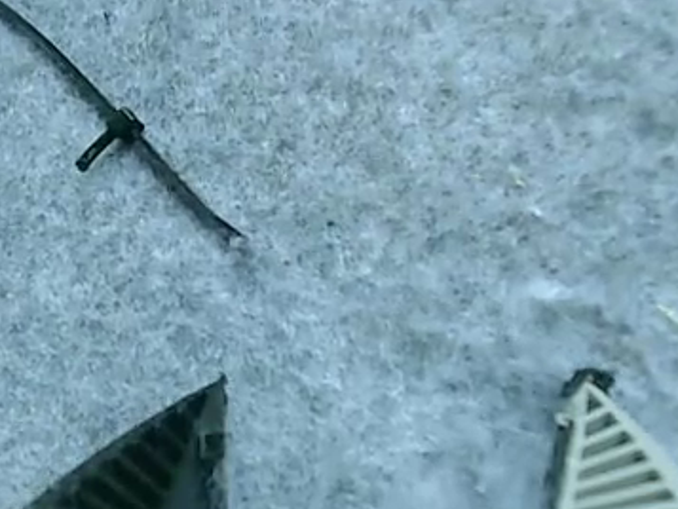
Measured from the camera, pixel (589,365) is 12.8 cm away.
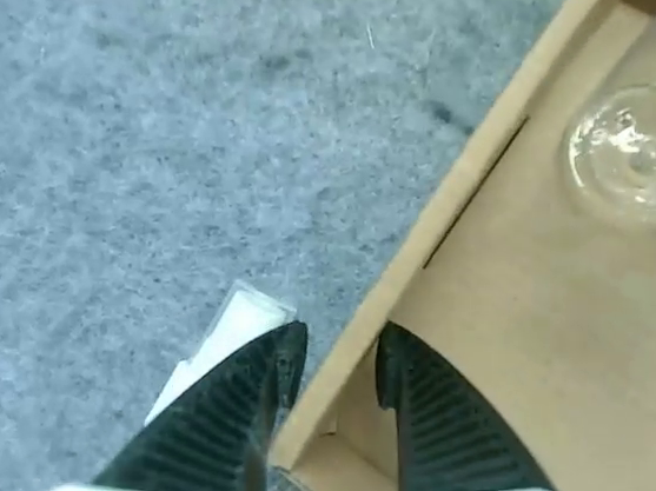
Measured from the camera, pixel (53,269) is 15.5 cm away.
